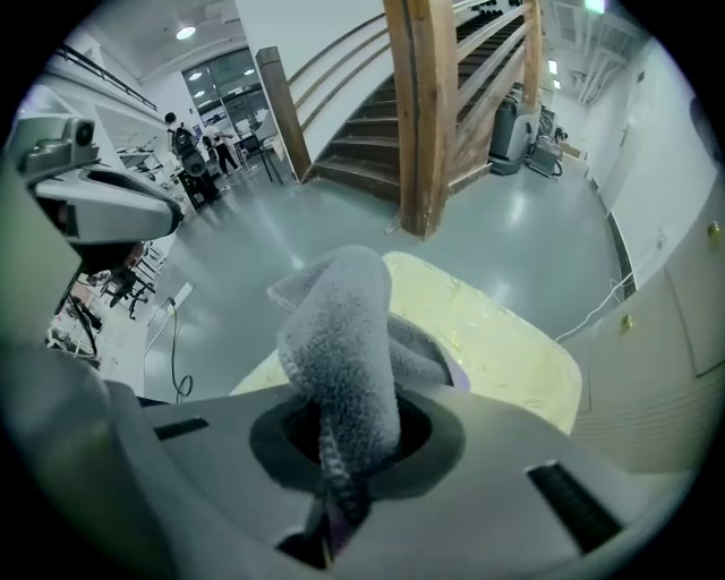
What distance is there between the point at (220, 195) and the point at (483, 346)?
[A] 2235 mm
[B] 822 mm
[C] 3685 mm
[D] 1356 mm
C
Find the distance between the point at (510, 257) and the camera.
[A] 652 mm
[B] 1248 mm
A
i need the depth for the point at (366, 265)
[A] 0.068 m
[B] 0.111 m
B
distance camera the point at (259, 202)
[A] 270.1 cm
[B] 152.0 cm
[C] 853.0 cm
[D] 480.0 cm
B
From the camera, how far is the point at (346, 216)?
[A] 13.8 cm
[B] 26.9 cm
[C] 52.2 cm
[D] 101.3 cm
D
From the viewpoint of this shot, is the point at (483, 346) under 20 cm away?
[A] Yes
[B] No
A
